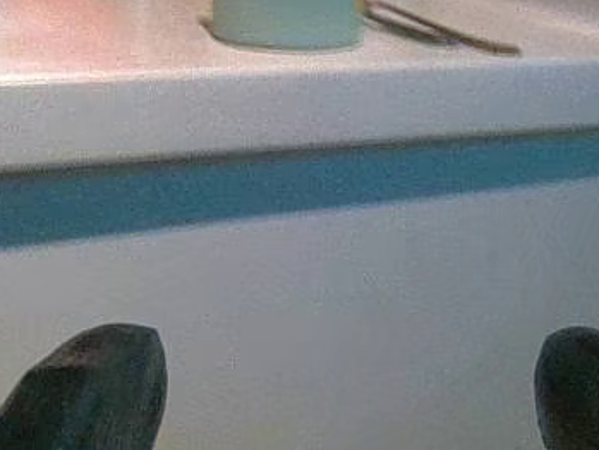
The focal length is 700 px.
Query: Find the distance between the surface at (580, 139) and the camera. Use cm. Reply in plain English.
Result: Looking through the camera, the surface at (580, 139) is about 40.6 centimetres away.
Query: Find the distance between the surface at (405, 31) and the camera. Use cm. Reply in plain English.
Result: Looking through the camera, the surface at (405, 31) is about 40.9 centimetres away.
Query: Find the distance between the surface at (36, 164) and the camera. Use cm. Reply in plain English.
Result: Looking through the camera, the surface at (36, 164) is about 28.1 centimetres away.
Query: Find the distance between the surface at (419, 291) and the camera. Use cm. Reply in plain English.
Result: Looking through the camera, the surface at (419, 291) is about 41.7 centimetres away.
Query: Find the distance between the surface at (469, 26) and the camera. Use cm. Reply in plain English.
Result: Looking through the camera, the surface at (469, 26) is about 44.3 centimetres away.
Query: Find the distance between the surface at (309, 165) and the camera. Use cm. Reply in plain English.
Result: Looking through the camera, the surface at (309, 165) is about 34.9 centimetres away.
